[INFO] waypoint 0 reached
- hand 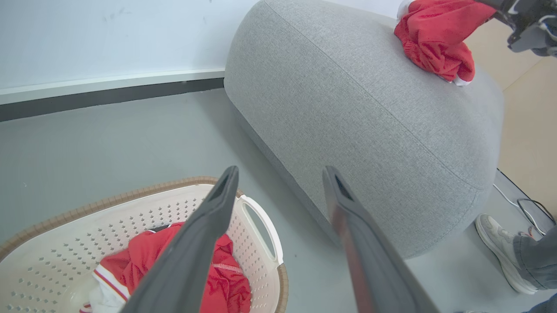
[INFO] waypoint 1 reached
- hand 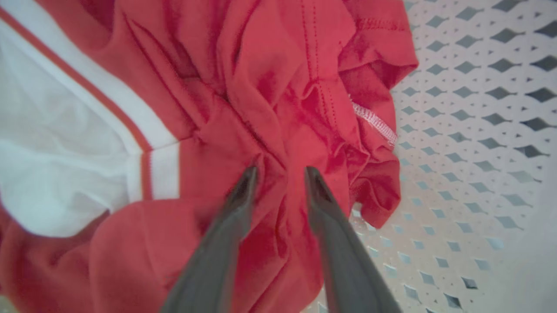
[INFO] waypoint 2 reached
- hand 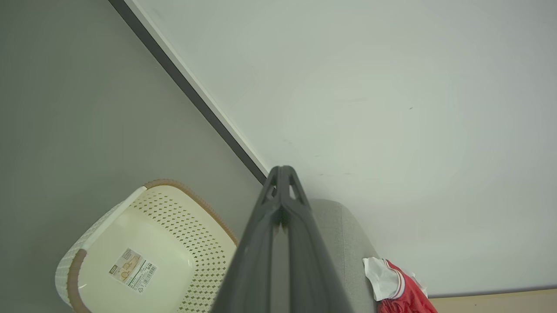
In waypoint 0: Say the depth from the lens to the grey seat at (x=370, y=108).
30.6 centimetres.
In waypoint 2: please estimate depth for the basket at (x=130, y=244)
43.1 centimetres.
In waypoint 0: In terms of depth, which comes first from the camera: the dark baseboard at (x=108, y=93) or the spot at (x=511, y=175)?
The dark baseboard at (x=108, y=93).
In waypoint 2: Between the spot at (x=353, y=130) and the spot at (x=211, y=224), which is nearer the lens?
The spot at (x=211, y=224).
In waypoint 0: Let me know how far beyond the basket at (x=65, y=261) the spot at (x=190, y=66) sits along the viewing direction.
30.0 centimetres.
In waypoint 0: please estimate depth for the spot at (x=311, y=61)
33.9 centimetres.
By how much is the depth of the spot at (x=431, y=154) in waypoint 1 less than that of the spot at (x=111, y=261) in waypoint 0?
18.9 centimetres.
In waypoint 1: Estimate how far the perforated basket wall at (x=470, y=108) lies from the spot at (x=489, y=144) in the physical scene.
1.9 centimetres.
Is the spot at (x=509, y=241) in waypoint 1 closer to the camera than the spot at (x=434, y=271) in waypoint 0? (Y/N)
Y.
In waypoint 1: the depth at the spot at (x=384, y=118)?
12.9 centimetres.
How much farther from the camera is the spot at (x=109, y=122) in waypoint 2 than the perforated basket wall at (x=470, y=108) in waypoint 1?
35.8 centimetres.
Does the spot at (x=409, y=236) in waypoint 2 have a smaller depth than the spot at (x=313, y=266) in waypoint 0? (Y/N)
N.
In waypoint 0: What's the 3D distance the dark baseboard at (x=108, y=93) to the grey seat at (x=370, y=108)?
56.0 centimetres.
